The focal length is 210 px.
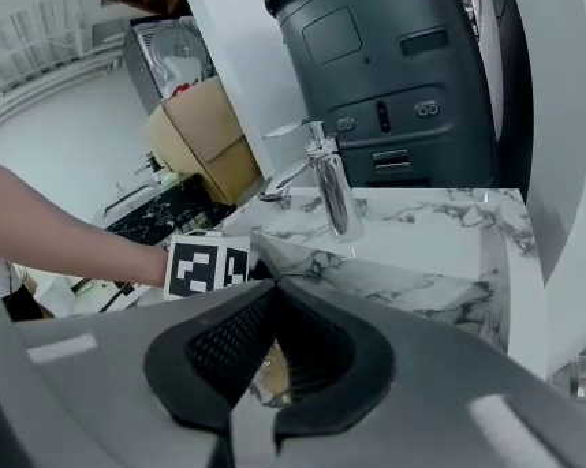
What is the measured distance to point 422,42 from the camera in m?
0.296

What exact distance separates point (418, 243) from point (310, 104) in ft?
1.809

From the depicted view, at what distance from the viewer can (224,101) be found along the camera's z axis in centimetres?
64.6

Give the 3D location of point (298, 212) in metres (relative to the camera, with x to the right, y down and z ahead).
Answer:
(0.011, -0.043, 0.408)

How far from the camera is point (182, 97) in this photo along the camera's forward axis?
1.761ft

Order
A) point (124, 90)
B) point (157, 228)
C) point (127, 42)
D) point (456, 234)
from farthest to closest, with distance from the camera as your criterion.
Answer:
point (124, 90) → point (127, 42) → point (157, 228) → point (456, 234)

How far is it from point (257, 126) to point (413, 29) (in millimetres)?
562

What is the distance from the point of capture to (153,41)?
86.0cm

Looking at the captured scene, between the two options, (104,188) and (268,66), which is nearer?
(268,66)

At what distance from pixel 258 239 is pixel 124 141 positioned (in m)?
3.345

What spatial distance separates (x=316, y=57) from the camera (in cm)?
44.4

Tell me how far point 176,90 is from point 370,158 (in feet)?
3.418

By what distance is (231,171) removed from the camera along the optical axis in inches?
29.92

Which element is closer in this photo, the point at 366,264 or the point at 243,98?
the point at 366,264

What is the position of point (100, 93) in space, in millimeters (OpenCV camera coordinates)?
(-2862, -1888, 1817)

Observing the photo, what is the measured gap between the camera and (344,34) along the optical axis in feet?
1.180

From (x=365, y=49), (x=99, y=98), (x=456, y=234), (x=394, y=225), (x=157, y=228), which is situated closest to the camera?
(x=456, y=234)

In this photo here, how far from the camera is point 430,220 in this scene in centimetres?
25.3

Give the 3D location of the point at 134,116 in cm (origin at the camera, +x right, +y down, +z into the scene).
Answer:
(-244.1, -167.0, 228.2)

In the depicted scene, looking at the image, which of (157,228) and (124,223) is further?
(157,228)

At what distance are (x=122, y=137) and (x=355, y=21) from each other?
343.8cm

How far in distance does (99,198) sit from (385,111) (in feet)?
11.611

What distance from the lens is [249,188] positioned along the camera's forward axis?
85.8cm
